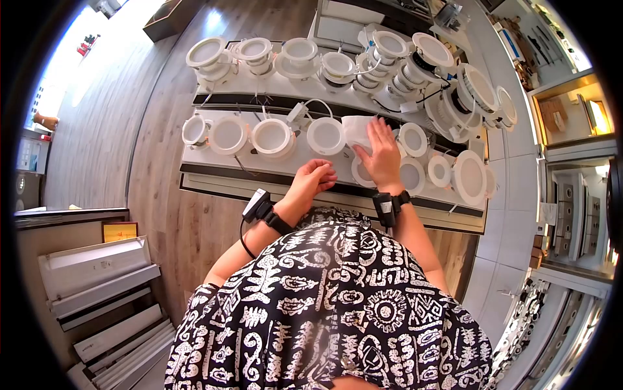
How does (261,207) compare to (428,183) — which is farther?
(428,183)

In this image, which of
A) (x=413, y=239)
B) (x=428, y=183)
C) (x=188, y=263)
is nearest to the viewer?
(x=413, y=239)

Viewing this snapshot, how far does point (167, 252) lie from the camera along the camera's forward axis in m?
1.173

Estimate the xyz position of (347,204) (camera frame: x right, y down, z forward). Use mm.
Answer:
(119, 7, 804)

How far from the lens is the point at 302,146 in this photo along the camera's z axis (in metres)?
0.496

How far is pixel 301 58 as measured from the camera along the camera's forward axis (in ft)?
1.339

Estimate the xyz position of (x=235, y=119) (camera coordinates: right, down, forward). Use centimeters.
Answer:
(-18.1, -18.5, 38.6)

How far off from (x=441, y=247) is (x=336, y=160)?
1.518m

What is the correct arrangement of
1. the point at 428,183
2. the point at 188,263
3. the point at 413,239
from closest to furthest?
the point at 413,239 → the point at 428,183 → the point at 188,263

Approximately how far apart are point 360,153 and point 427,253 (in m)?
0.259

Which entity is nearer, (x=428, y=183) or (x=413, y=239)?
(x=413, y=239)

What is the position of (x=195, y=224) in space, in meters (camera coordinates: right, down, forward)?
(-0.883, 0.150, 1.244)

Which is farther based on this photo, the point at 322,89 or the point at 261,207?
the point at 322,89

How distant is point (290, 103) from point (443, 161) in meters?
0.518

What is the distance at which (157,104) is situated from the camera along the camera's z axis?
41.94 inches

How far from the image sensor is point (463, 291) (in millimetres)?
1535

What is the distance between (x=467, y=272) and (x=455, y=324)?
2.002 metres

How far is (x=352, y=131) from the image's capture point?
434mm

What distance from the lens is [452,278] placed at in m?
1.560

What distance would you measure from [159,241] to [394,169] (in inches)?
63.58

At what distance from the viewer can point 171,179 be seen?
48.06 inches

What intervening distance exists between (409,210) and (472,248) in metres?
1.861

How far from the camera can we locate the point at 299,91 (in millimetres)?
513
